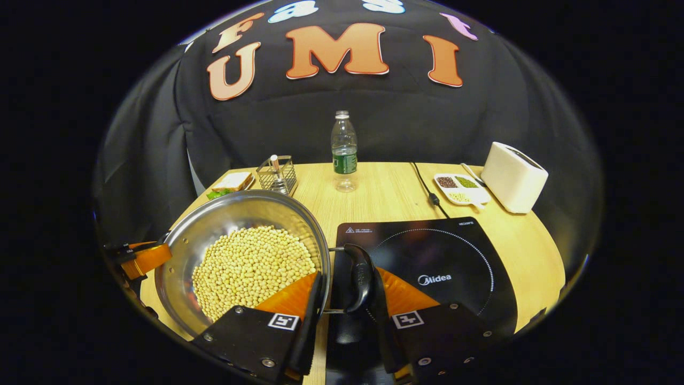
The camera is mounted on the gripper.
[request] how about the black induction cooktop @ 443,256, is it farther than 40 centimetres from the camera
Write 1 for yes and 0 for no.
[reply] 0
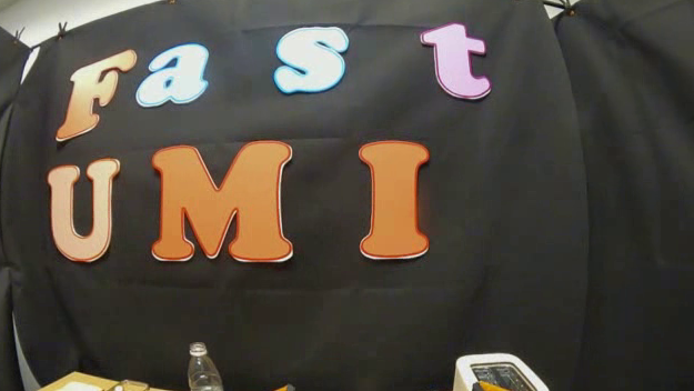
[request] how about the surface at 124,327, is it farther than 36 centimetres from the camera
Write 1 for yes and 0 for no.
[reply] 1
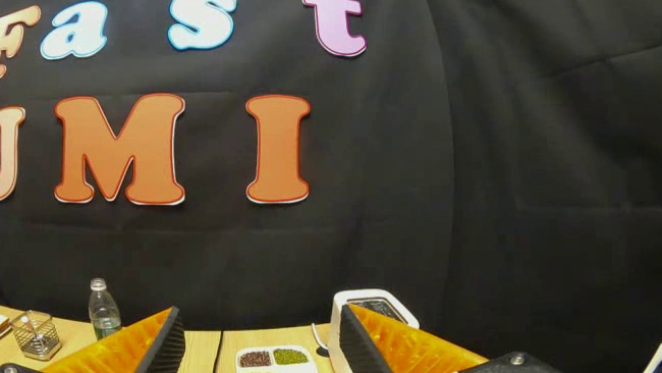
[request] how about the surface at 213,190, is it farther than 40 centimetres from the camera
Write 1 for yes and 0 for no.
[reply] 1
